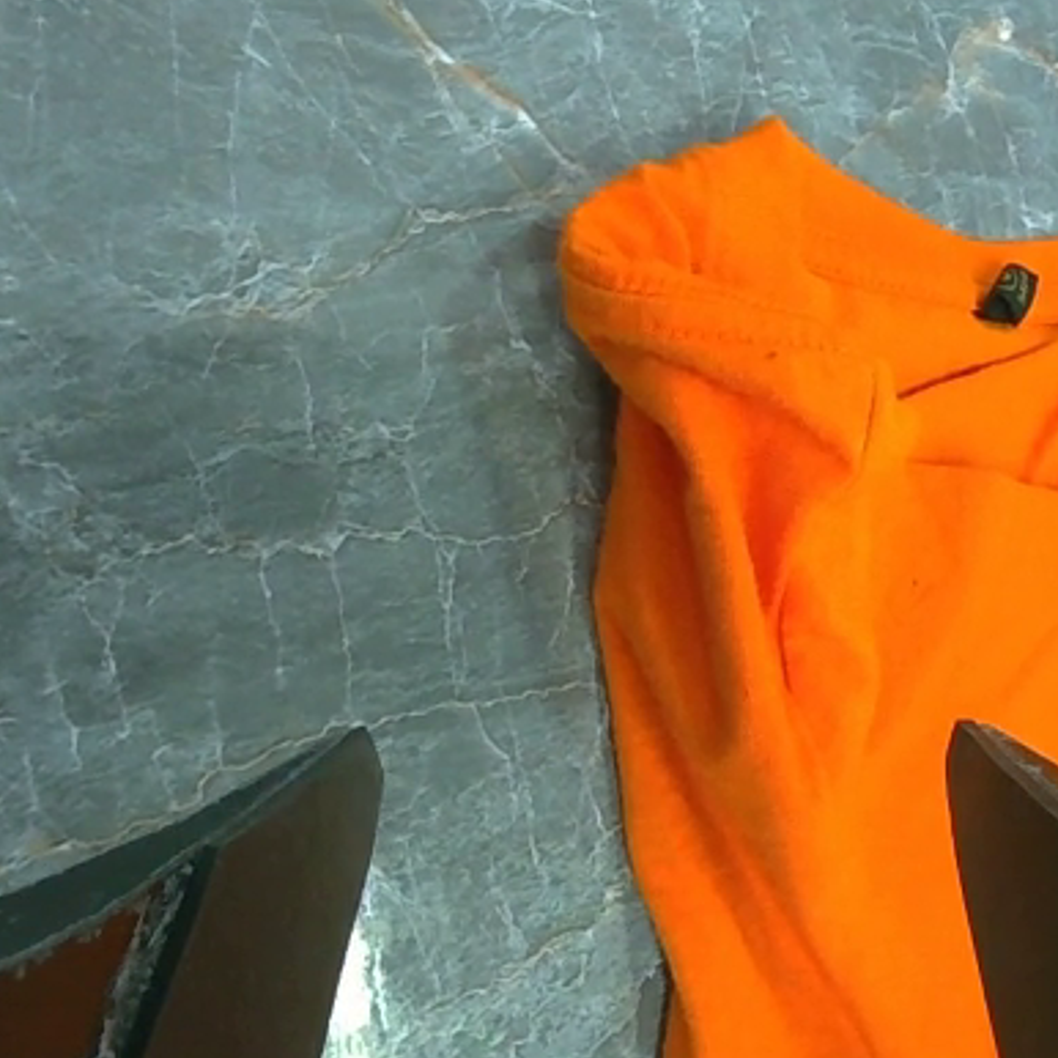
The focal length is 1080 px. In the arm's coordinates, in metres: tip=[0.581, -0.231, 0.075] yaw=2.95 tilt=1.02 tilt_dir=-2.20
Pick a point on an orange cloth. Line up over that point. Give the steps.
Orange cloth: pixel (903, 516)
Spot straight below the gripper: (486, 721)
Error right in the image ≈ 0.099 m
Error up in the image ≈ 0.042 m
Image right, in the arm's axes = (cos(yaw), sin(yaw)) = (cos(2.95), sin(2.95)) = (-0.982, 0.190)
Image up, in the arm's axes = (-sin(yaw), cos(yaw)) = (-0.190, -0.982)
Move = error right × image right + error up × image up = 0.099 × (-0.982, 0.190) + 0.042 × (-0.190, -0.982) = (-0.105, -0.022) m
Goal = tip + move = (0.581, -0.231) + (-0.105, -0.022) = (0.476, -0.253) m
Distance to move = √((-0.105)² + (-0.022)²) = 0.107 m
Lined up to begin with (within 0.02 m)? 0.107 ≥ 0.02, so no
